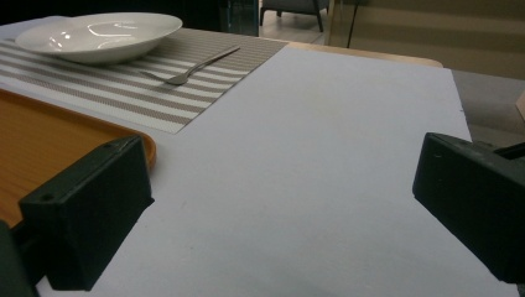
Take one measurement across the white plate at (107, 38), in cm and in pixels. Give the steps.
True size ≈ 18.0 cm
Opposite edges: (18, 43), (166, 35)
Size in pixels = √((166 - 18)² + (43 - 35)²) = 148 px
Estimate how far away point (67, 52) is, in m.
0.312
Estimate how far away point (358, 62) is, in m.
0.378
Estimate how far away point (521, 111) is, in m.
1.647
